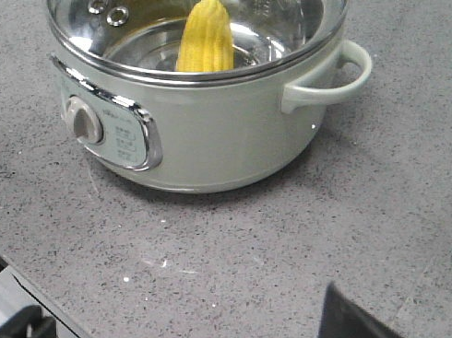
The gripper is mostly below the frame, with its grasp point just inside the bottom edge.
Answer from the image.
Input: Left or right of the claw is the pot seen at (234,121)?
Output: right
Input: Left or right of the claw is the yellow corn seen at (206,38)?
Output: right
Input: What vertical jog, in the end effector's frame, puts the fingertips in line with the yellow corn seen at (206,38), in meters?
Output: 0.072 meters up
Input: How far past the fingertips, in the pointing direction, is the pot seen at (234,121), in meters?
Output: 0.226 meters
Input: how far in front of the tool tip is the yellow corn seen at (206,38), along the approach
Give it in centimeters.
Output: 32.6 centimeters
